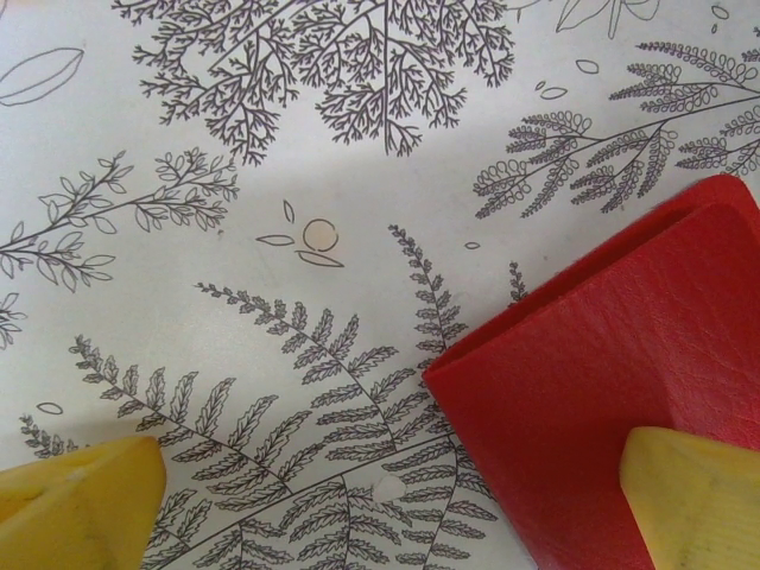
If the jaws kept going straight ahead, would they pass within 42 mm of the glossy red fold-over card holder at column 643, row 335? No
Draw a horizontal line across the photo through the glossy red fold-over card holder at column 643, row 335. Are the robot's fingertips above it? No.
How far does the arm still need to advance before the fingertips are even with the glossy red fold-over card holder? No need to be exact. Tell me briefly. 9 mm ahead.
